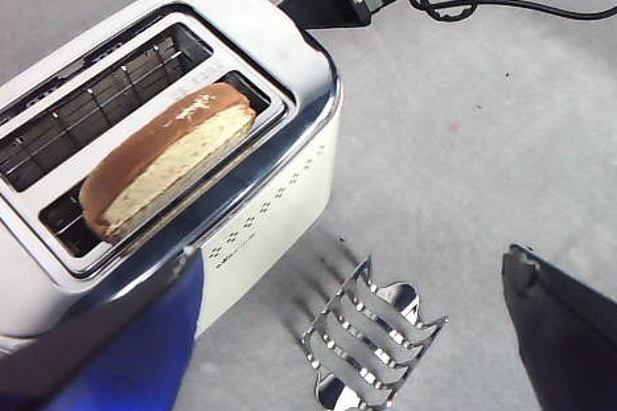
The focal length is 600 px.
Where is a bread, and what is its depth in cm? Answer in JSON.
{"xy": [184, 139], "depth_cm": 29.8}
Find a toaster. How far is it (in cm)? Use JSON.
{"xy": [17, 264], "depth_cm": 31.2}
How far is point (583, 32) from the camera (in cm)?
65.0
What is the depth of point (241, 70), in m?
0.380
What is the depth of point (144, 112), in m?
0.361
